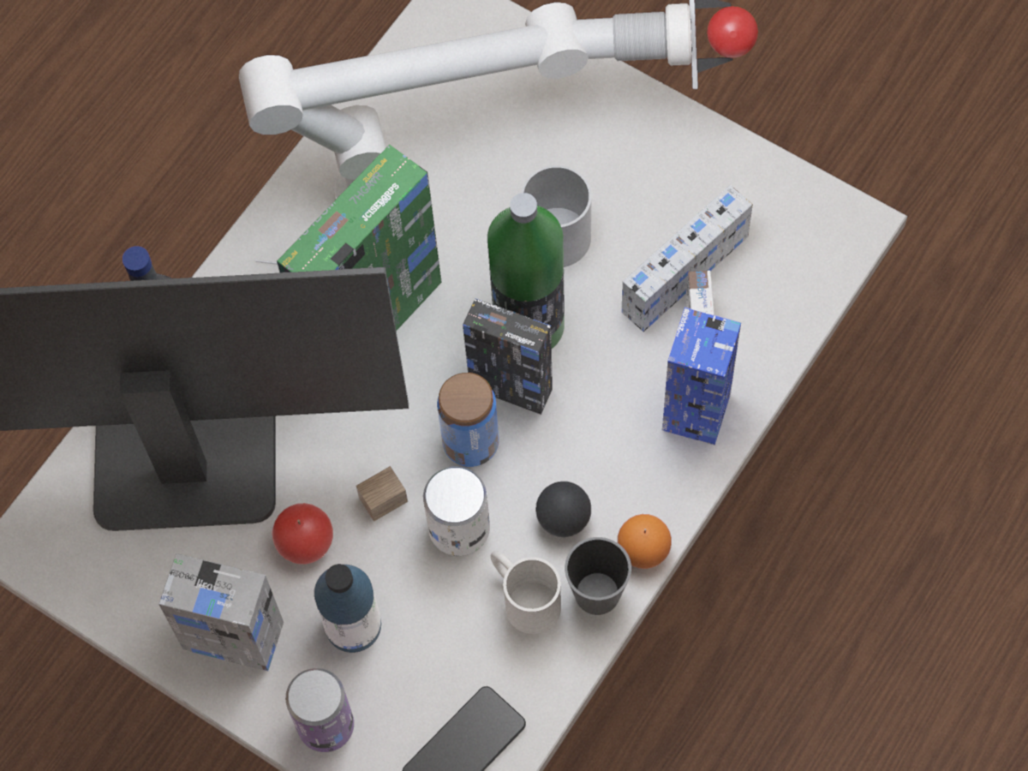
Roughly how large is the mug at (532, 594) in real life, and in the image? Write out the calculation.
Actual span ≈ 9.0 cm
Endpoints: (522, 559), (543, 631)
Apparent span = √((543 − 522)² + (631 − 559)²) = 75 px
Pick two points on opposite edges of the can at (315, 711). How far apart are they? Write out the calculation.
Actual span ≈ 6.4 cm
Endpoints: (292, 720), (347, 700)
Apparent span = √((347 − 292)² + (720 − 700)²) = 59 px
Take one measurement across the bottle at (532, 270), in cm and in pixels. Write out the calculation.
Actual span ≈ 8.5 cm
Endpoints: (489, 271), (562, 270)
Apparent span = √((562 − 489)² + (271 − 270)²) = 73 px
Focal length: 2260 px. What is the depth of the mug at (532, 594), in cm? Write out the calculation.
Distance = focal length × actual span / apparent span = 2260 × 9.0 / 75 = 271.2 cm
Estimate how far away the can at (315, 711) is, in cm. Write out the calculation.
Distance = focal length × actual span / apparent span = 2260 × 6.4 / 59 = 245.2 cm
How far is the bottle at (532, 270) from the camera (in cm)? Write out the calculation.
Distance = focal length × actual span / apparent span = 2260 × 8.5 / 73 = 263.2 cm
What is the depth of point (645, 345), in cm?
279.8
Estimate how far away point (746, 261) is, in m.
2.841
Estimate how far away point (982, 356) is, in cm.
347.1
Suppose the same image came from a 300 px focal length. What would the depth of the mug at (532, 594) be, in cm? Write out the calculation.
Distance = focal length × actual span / apparent span = 300 × 9.0 / 75 = 36.0 cm
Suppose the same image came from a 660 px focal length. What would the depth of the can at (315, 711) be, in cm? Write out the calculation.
Distance = focal length × actual span / apparent span = 660 × 6.4 / 59 = 71.6 cm
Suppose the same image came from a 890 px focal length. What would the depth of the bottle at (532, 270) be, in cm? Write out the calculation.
Distance = focal length × actual span / apparent span = 890 × 8.5 / 73 = 103.6 cm
